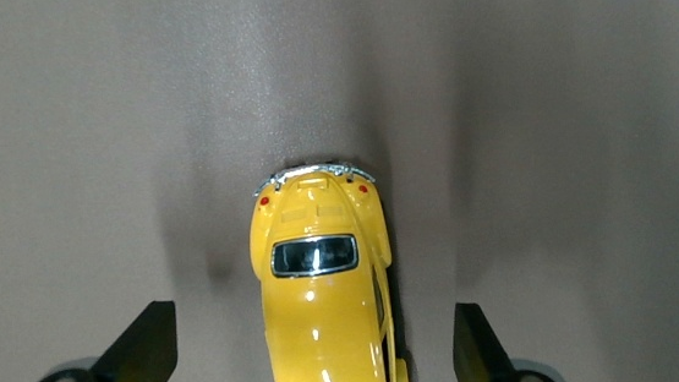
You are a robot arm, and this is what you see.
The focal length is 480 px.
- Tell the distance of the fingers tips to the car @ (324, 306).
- 3.0 centimetres
